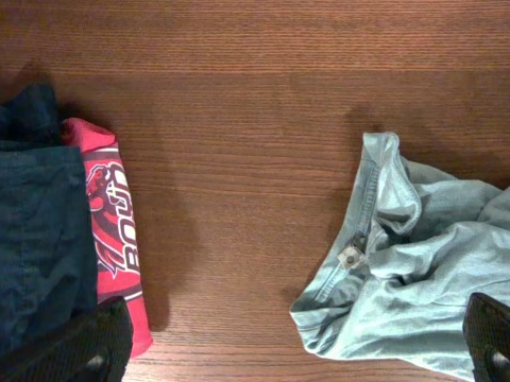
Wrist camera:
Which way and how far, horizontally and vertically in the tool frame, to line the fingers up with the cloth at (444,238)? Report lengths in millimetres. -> 104 millimetres right; 67 millimetres down
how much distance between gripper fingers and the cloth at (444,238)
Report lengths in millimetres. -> 185 millimetres
